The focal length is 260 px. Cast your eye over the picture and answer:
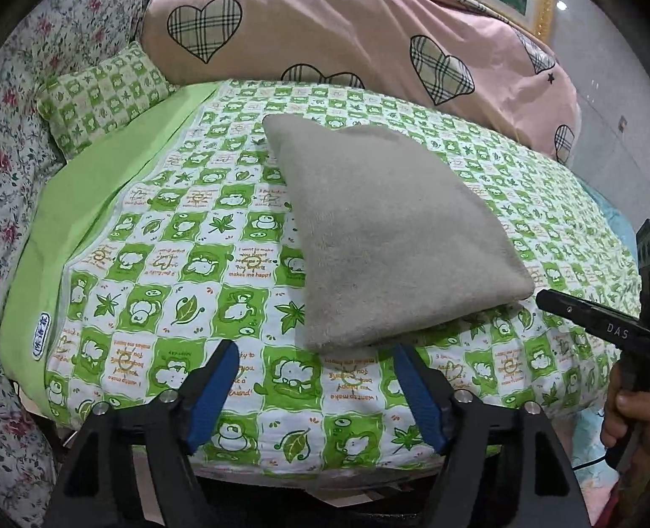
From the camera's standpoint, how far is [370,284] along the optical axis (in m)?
0.178

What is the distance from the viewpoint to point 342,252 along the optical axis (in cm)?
18.6

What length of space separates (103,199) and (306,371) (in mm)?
336

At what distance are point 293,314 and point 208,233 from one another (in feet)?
0.423

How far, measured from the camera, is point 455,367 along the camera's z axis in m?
0.186

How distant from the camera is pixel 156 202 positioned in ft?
0.869

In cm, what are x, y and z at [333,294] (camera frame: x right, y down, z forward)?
(0.6, 2.0, 17.2)

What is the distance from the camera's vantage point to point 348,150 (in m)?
0.281

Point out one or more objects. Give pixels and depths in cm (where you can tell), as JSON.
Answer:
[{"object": "bed", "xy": [110, 177], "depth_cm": 28.1}, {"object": "green-and-white cartoon sheet", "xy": [161, 261], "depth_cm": 21.3}, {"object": "folded beige garment", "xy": [388, 241], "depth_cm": 19.8}, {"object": "small green checked pillow", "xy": [102, 97]}]

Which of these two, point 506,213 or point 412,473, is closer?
point 412,473

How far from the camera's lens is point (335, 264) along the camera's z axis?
0.593 ft

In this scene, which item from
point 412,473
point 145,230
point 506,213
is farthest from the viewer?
point 506,213

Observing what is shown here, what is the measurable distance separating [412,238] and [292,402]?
15.6 centimetres

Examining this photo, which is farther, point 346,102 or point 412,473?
point 346,102

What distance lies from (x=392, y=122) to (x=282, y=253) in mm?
440

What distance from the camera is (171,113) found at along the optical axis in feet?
1.433

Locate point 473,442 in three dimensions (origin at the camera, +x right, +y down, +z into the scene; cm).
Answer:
(4.2, 4.8, 5.1)

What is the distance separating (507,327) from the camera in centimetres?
21.7
